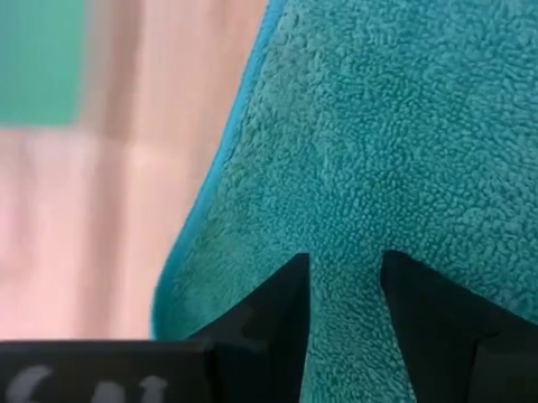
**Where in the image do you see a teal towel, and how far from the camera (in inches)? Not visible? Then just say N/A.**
(345, 284), 4.3 in

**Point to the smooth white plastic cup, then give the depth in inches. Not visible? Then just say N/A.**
N/A

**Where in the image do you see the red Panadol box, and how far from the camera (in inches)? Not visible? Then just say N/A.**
N/A

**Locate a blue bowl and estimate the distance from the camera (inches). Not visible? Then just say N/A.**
N/A

